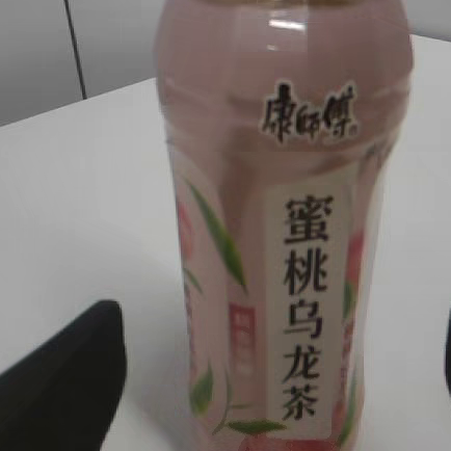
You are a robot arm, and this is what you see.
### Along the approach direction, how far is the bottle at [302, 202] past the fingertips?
9 mm.

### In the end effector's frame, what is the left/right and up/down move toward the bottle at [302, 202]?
4 mm right, 30 mm up.

